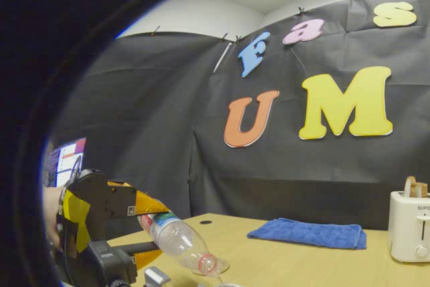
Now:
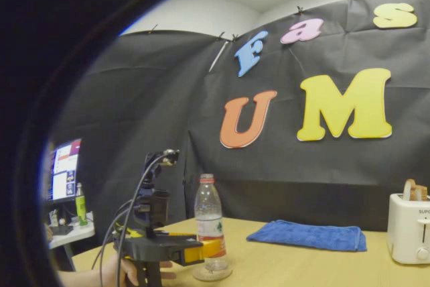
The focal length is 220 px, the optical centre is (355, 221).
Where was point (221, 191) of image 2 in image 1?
[225, 190]
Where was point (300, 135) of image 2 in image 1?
[302, 134]
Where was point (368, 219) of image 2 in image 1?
[370, 218]
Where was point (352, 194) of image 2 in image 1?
[353, 192]
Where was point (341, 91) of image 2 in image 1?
[342, 90]
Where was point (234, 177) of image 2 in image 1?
[238, 175]
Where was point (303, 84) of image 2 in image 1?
[304, 84]
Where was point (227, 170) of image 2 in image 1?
[231, 169]
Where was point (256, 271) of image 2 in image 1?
[253, 267]
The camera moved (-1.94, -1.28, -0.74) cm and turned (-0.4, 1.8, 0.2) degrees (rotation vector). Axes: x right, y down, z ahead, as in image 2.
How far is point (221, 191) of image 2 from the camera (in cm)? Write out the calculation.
Match in image 1: (225, 190)
Lens distortion: too large to triangulate
Estimated depth ≈ 98.6 cm
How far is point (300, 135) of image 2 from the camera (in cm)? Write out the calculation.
Match in image 1: (302, 134)
Lens distortion: too large to triangulate
Estimated depth ≈ 79.7 cm
